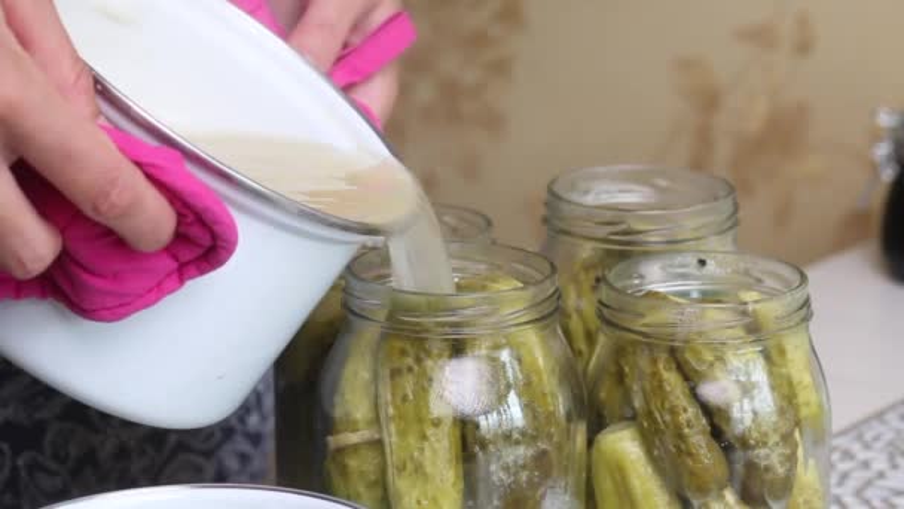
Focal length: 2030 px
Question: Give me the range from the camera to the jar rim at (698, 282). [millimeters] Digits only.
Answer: 842

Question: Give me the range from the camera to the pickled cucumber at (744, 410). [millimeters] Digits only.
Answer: 784

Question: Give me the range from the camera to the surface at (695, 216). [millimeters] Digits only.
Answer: 881

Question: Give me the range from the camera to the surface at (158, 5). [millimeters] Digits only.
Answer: 836

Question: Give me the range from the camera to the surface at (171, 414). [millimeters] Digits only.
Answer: 752

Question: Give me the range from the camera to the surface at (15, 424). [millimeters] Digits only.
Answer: 946

